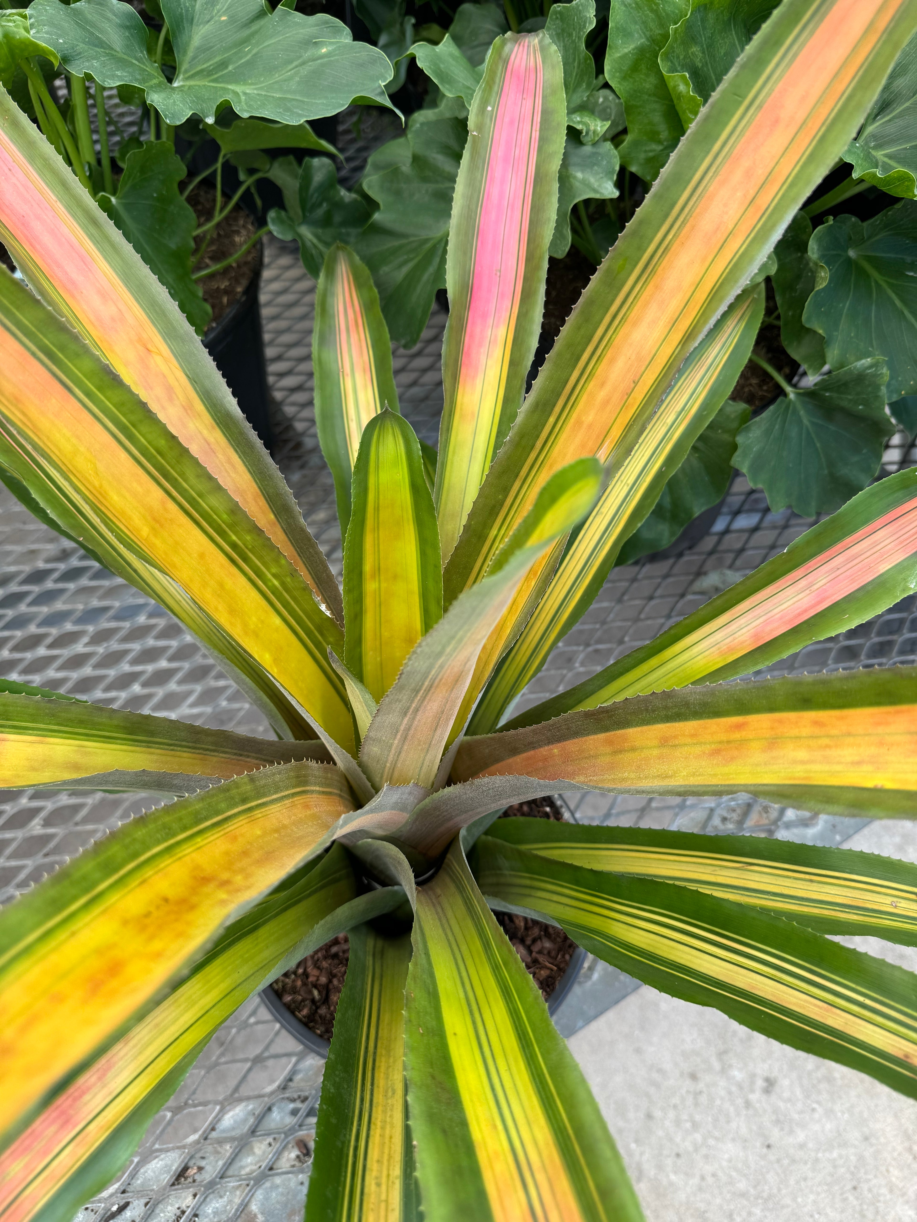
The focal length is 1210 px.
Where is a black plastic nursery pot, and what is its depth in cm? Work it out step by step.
Location: (325, 1044)
Endpoints: (281, 1024), (575, 980)
Size in the image = √((575 − 281)² + (1024 − 980)²) = 297 px
True size ≈ 14.4 cm
Distance = focal length × true size ÷ size in the image = 1210 × 14.4 ÷ 297 = 58.7 cm
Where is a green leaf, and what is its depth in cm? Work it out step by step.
Location: (497, 263)
Endpoints: (445, 556), (530, 36)
Size in the image = √((530 − 445)² + (556 − 36)²) = 527 px
True size ≈ 23.3 cm
Distance = focal length × true size ÷ size in the image = 1210 × 23.3 ÷ 527 = 53.5 cm
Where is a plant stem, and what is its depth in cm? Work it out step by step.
Location: (56, 121)
Endpoints: (26, 60), (91, 193)
Size in the image = √((91 − 26)² + (193 − 60)²) = 148 px
True size ≈ 9.7 cm
Distance = focal length × true size ÷ size in the image = 1210 × 9.7 ÷ 148 = 79.3 cm
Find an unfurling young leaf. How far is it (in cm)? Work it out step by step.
Location: (388, 556)
Endpoints: (380, 698), (393, 412)
Size in the image = √((393 − 380)² + (698 − 412)²) = 286 px
True size ≈ 11.2 cm
Distance = focal length × true size ÷ size in the image = 1210 × 11.2 ÷ 286 = 47.4 cm
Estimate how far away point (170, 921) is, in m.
0.352
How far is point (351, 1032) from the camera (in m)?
0.482
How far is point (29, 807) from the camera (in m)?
0.725
